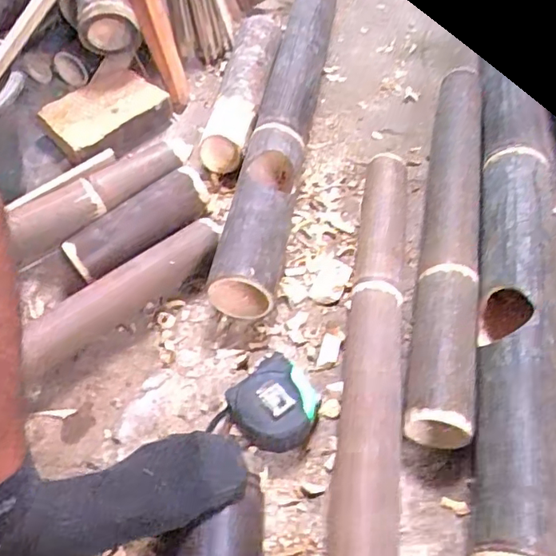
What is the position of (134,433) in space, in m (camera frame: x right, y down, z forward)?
(-0.142, 0.153, 0.558)

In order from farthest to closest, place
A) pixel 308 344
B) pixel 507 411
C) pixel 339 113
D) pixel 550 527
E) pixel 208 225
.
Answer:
pixel 339 113, pixel 208 225, pixel 308 344, pixel 507 411, pixel 550 527

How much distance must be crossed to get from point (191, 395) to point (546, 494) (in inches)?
13.05

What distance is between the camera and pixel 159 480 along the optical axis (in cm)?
45.2

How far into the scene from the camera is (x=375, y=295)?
58.9 centimetres

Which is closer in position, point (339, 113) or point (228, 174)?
point (228, 174)

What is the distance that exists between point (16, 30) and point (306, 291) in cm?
48.5

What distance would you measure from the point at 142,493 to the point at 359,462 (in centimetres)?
18.0

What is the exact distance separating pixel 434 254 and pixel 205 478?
14.34 inches

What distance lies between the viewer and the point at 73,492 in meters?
0.450

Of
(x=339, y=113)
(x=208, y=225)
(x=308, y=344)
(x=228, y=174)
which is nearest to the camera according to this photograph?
(x=308, y=344)

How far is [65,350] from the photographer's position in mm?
620

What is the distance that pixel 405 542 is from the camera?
1.602 ft

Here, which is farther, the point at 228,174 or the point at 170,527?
the point at 228,174

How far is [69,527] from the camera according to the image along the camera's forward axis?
0.436 m

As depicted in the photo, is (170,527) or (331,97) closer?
(170,527)

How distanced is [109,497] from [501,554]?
0.982 ft

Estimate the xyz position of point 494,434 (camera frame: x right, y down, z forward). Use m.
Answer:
(0.183, 0.132, 0.477)

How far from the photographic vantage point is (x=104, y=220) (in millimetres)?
681

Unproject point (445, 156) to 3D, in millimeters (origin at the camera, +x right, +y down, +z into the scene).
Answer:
(222, -161, 751)

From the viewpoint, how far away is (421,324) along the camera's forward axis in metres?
0.571

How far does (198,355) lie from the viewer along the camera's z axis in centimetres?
61.7

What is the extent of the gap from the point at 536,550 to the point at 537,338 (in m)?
0.186
